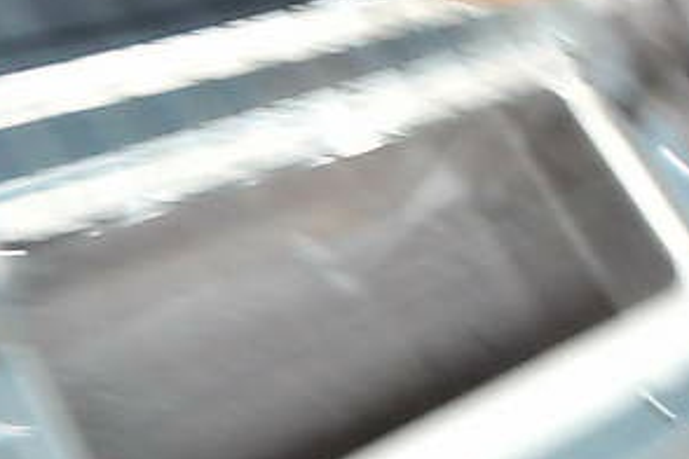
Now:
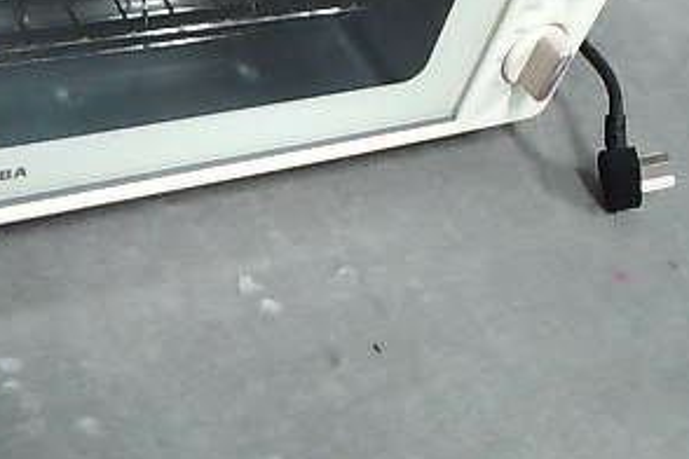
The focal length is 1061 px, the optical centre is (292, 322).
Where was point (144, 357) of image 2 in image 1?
[173, 378]
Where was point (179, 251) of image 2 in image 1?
[203, 197]
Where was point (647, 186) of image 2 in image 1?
out of view
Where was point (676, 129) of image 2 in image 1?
out of view
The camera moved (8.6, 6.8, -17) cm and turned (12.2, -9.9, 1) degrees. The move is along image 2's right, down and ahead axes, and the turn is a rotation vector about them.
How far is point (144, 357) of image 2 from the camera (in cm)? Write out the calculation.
In image 1: (173, 378)
Lens distortion: small
With the camera's turn undone = (173, 378) rotated by (-12.2, 9.9, -1) degrees = (360, 611)
Disparity in y = 611 - 357 = 254 px
Pixels from centre = 611 - 322 = 289 px
Depth = (focal length * move down - pixels from centre * move ahead) / disparity = (1061 * 6.8 - 289 * (-17)) / 254 = (7214.8 - (-4913)) / 254 = 12127.8 / 254 = 47.7 cm
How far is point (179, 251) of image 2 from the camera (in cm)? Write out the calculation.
In image 1: (203, 197)
Lens distortion: small
With the camera's turn undone = (203, 197) rotated by (-12.2, 9.9, -1) degrees = (387, 424)
Disparity in x = 387 - 179 = 208 px
Pixels from centre = 387 - 292 = 95 px
Depth = (focal length * move right - pixels from centre * move ahead) / disparity = (1061 * 8.6 - 95 * (-17)) / 208 = (9124.6 - (-1615)) / 208 = 10739.6 / 208 = 51.6 cm
